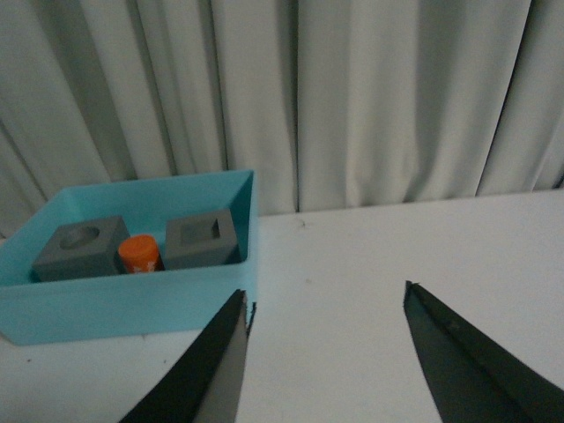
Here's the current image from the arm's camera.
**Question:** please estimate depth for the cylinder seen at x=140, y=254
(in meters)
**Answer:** 0.438

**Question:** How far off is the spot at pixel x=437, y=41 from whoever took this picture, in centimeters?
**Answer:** 48.0

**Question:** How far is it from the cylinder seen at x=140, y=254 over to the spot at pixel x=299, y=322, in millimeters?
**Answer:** 215

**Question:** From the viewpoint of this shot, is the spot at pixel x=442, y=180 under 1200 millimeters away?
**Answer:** Yes

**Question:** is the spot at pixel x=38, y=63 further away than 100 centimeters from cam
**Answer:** No

